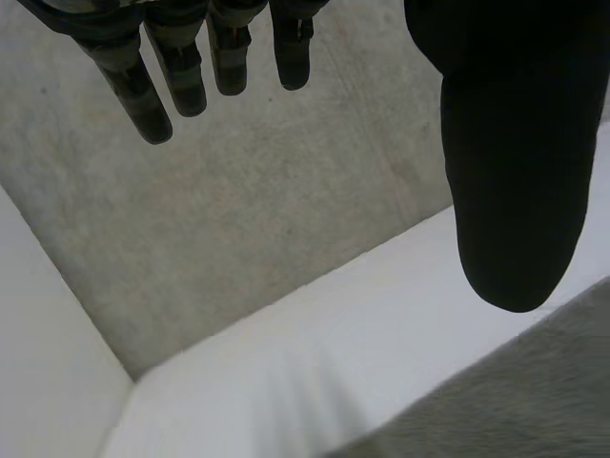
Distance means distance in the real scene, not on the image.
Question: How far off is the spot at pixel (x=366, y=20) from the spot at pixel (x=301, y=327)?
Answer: Just about 52 centimeters.

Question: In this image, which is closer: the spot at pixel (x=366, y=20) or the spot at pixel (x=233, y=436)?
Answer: The spot at pixel (x=233, y=436) is in front.

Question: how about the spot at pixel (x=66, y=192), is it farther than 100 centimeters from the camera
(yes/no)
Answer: no

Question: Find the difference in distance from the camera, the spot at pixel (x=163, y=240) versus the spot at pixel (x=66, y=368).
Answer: The spot at pixel (x=163, y=240) sits 13 centimeters further back.

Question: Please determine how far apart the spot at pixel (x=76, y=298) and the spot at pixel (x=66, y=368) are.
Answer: About 15 centimeters.

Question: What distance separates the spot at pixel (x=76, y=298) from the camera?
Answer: It's roughly 61 centimeters from the lens.

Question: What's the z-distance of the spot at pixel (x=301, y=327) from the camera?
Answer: Around 54 centimeters.

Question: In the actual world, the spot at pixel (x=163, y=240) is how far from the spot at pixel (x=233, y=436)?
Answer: I get 35 centimeters.

